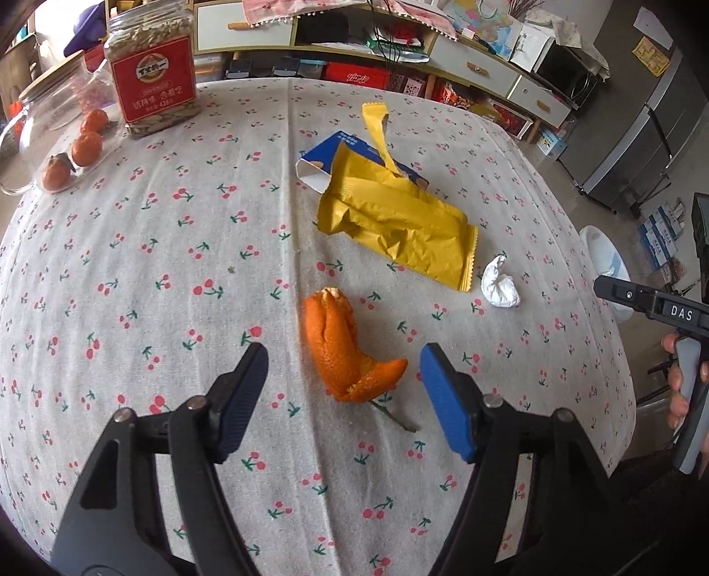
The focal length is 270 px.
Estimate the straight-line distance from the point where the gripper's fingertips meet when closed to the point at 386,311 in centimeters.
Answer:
4.9

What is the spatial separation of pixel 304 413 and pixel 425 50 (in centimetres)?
124.6

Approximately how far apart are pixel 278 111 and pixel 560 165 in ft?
6.11

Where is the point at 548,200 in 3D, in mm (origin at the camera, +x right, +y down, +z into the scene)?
(303, -115, 307)

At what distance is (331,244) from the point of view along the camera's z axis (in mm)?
183

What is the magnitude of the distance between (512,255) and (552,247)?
0.276 feet

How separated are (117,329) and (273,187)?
148 millimetres

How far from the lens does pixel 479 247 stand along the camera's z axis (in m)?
0.21

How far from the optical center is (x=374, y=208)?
171mm

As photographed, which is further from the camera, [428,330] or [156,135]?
[156,135]

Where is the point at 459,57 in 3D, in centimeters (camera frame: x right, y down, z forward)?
(49.0, -93.0, 78.2)

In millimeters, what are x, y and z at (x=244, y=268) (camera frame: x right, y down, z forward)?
(-60, -6, 158)

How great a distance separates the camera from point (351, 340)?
136 millimetres

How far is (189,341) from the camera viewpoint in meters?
0.13

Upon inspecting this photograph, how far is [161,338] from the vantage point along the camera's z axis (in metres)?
0.13

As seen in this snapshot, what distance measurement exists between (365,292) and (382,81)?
1.18m

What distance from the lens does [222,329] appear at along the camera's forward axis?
138 mm

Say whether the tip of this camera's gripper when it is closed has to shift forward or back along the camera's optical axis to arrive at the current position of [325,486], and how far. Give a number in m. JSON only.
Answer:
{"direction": "back", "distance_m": 0.022}

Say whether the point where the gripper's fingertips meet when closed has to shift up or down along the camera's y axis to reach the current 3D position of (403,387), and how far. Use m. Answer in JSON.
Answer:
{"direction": "down", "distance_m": 0.029}

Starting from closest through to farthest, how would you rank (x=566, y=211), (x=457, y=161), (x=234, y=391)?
(x=234, y=391) → (x=457, y=161) → (x=566, y=211)

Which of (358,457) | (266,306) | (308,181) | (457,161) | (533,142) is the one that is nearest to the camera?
(358,457)

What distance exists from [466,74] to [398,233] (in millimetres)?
1217

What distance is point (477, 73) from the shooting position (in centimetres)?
84.5

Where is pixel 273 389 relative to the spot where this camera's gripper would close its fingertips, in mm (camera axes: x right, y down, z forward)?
(-36, 22, -1)

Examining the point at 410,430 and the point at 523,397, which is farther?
the point at 523,397

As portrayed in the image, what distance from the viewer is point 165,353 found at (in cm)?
12.4
